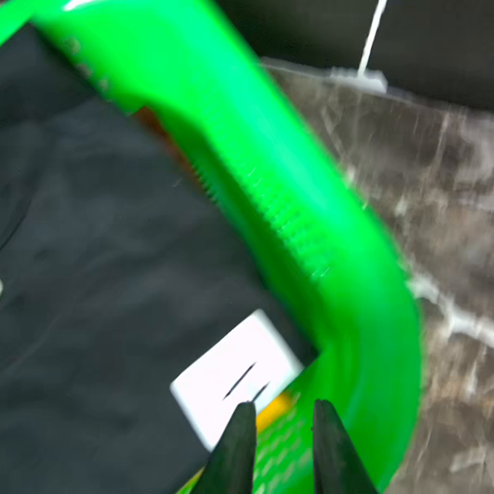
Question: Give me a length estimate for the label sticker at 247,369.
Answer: 5.2 cm

